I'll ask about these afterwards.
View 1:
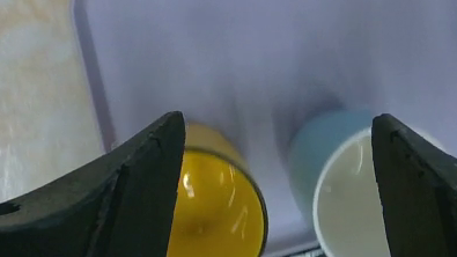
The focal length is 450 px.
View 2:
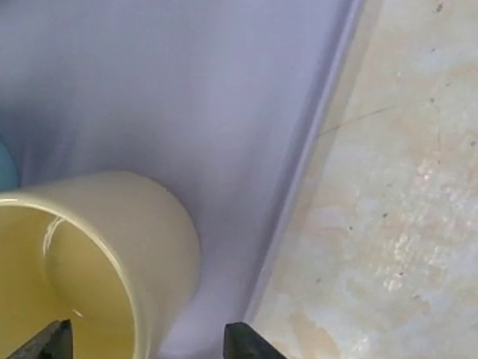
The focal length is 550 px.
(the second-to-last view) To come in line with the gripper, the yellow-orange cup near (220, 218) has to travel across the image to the right.
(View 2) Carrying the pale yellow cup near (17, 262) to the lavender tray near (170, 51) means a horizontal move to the right in the frame.
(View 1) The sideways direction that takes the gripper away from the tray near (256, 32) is right.
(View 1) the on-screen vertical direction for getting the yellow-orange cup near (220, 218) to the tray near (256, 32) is up
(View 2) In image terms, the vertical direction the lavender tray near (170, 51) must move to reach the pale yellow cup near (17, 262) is down.
